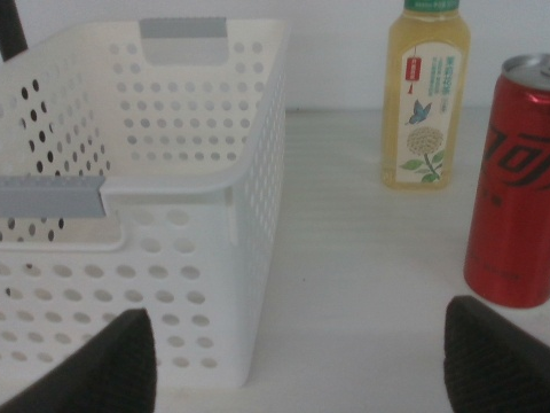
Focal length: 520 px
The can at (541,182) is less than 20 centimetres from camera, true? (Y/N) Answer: N
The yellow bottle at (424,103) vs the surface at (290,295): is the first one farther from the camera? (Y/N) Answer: Y
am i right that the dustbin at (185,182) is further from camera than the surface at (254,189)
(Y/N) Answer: N
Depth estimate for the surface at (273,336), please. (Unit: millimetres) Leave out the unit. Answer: 317
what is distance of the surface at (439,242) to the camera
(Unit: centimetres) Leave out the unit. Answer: 39.2
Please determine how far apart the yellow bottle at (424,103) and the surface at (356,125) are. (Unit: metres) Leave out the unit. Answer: 0.177
